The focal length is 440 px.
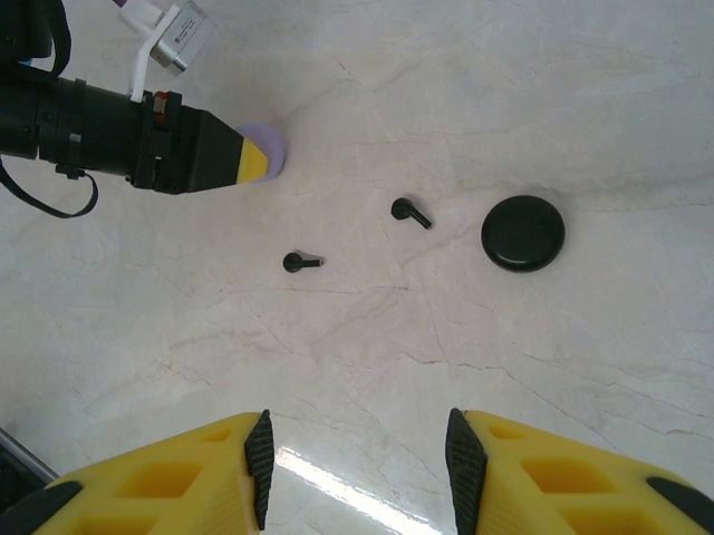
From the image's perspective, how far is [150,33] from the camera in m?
0.288

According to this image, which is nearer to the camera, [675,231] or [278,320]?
[675,231]

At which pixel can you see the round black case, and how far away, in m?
[522, 232], 0.268 m

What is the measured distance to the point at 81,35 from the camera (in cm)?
56.5

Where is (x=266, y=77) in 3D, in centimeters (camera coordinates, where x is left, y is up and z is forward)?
(8.0, 18.0, 40.9)

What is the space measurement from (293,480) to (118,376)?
0.714 ft

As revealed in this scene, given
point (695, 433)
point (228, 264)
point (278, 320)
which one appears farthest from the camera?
point (228, 264)

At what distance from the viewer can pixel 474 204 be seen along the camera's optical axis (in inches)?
11.91

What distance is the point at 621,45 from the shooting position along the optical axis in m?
0.278

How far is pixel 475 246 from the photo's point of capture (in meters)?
0.297

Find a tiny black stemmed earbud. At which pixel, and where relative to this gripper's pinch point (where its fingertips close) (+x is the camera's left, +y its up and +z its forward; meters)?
(411,211), offset (-0.040, 0.076, 0.218)

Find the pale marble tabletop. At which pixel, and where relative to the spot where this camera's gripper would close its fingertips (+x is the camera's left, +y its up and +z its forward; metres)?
[580,100], offset (-0.148, 0.145, 0.191)

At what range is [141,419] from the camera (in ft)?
1.329

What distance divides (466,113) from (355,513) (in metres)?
0.295

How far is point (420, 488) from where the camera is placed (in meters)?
0.287

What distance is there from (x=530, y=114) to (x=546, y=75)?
29 mm

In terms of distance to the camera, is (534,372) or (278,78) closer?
(534,372)

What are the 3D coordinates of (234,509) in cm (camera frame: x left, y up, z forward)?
(1.8, -3.7, 6.7)

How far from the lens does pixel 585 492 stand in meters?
0.066

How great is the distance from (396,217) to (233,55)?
0.847 ft
